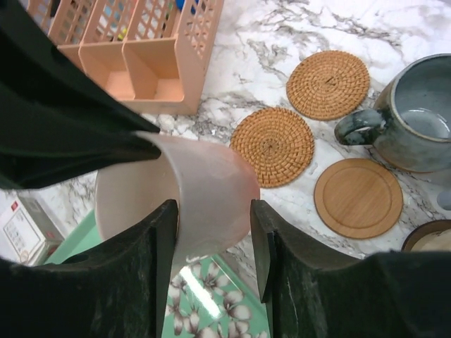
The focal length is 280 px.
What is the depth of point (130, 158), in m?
0.169
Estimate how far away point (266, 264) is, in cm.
10.2
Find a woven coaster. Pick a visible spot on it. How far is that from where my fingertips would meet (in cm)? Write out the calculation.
Where the fingertips would meet: at (214, 204), depth ≈ 14.9 cm
Woven coaster: at (328, 84), depth ≈ 35.0 cm
Ahead = object depth − fingertip depth = 35.0 − 14.9 = 20.1 cm
Right of the fingertips ≈ 13.5 cm
Down from the fingertips ≈ -12.7 cm
Total distance = √(ahead² + right² + down²) = √(20.1² + 13.5² + (-12.7)²) = 27.3 cm
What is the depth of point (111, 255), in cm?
7.7
